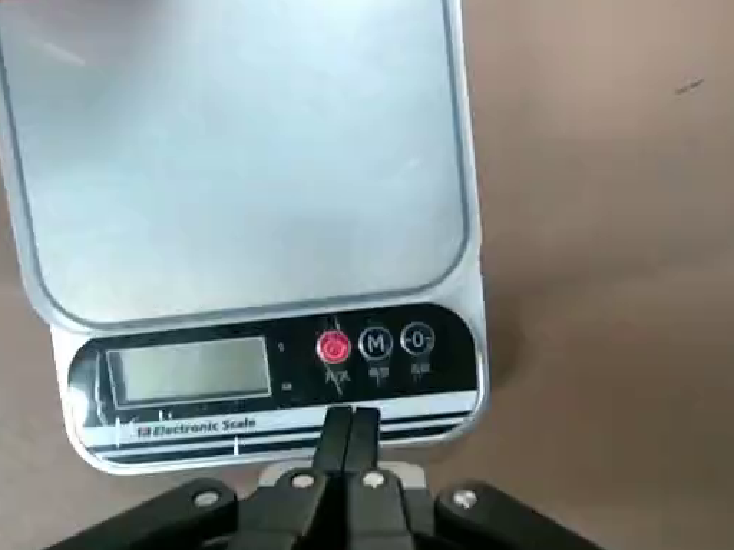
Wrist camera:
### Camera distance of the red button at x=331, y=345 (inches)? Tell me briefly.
Looking through the camera, the red button at x=331, y=345 is about 7.7 inches away.

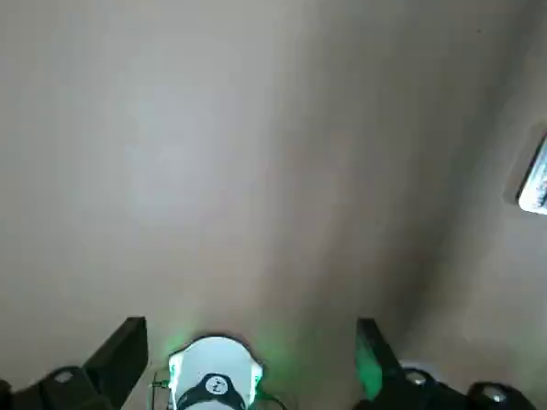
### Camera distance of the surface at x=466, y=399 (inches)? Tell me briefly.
Looking through the camera, the surface at x=466, y=399 is about 3.7 inches away.

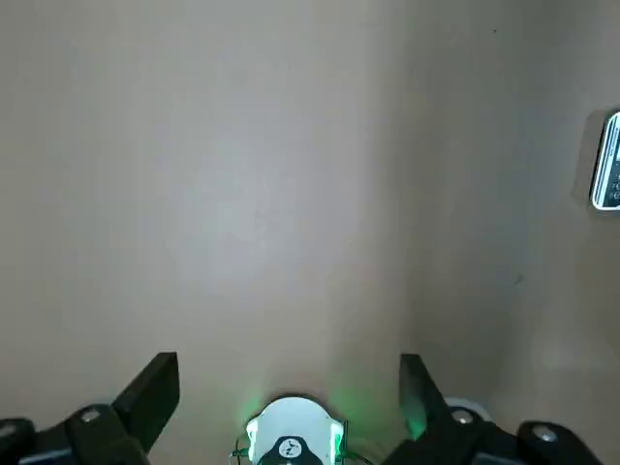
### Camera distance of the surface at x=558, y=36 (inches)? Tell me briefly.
Looking through the camera, the surface at x=558, y=36 is about 21.1 inches away.

